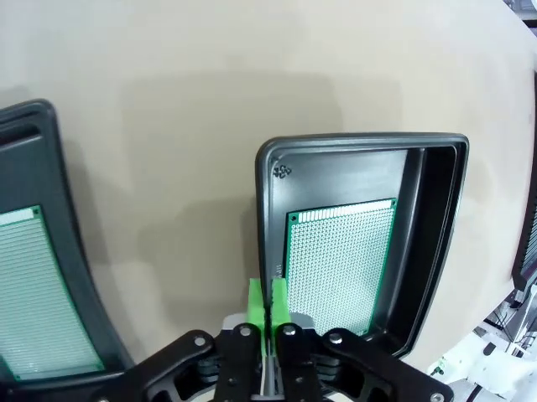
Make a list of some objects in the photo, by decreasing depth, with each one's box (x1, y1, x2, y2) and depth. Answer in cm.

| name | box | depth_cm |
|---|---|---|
| green perforated circuit board | [285, 198, 397, 335] | 16.9 |
| green perforated circuit board | [0, 206, 104, 380] | 14.4 |

